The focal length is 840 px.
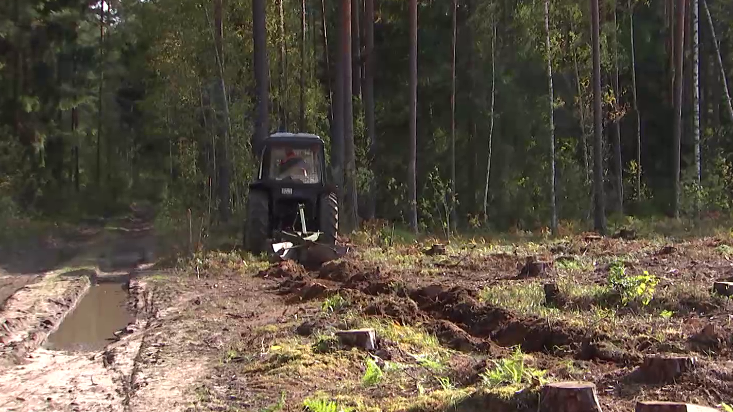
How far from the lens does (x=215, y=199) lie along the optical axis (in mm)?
26994

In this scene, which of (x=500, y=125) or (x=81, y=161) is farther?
(x=81, y=161)

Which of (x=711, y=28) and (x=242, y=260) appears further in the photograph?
(x=711, y=28)

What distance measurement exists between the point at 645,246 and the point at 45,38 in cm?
2747

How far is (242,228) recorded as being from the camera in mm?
21941

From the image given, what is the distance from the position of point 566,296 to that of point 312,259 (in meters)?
7.15

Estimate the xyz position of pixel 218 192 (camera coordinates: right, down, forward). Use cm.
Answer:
(-468, -43, 2686)

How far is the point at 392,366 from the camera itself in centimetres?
734

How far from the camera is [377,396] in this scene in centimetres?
637

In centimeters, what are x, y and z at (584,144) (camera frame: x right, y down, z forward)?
(773, -218, 2944)

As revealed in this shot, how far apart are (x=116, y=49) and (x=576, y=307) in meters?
39.9

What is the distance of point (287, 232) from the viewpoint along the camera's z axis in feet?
56.9

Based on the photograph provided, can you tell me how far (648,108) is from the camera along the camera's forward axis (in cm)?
3957

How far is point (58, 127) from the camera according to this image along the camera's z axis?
39.4 metres

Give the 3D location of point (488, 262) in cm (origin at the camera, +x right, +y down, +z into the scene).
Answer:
(214, 100, 1465)

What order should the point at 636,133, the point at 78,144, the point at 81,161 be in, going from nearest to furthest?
the point at 636,133 < the point at 78,144 < the point at 81,161

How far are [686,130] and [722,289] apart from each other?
30.0 meters

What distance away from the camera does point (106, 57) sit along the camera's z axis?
148 ft

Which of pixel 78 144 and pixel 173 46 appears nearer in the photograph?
pixel 173 46

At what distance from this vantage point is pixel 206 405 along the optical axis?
21.9 feet

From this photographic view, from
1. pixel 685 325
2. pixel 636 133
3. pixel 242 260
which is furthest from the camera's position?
pixel 636 133

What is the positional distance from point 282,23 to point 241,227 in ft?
27.5

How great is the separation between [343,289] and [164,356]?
390 centimetres
